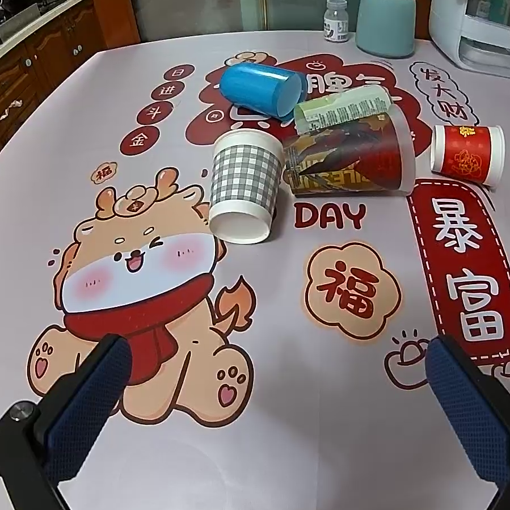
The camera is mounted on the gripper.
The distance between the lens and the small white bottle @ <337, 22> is 57 cm.
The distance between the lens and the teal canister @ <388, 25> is 51 cm.
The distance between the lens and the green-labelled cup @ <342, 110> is 35 cm.
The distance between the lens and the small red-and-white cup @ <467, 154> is 32 cm.
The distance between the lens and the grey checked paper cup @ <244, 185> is 28 cm.
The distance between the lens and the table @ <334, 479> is 20 cm.
